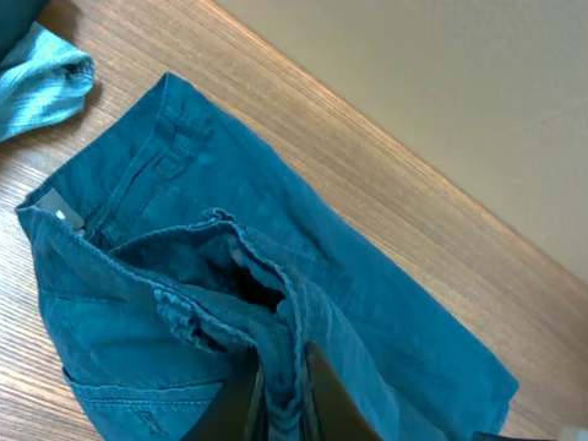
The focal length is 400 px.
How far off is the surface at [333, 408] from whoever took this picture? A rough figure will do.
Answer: 63 millimetres
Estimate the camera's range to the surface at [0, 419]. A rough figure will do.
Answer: 232 millimetres
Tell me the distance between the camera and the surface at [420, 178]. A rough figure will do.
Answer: 485 millimetres
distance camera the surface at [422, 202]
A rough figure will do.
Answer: 474 millimetres
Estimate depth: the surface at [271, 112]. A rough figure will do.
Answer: 402 millimetres
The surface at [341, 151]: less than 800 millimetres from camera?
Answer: Yes
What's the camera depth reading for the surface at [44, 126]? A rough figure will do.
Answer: 292 millimetres
